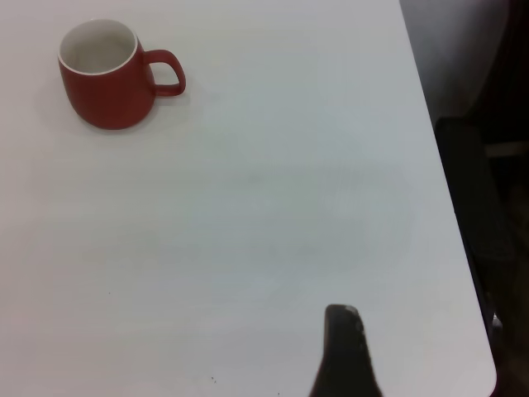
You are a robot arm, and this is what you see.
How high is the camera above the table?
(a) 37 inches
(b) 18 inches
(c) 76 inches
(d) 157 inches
b
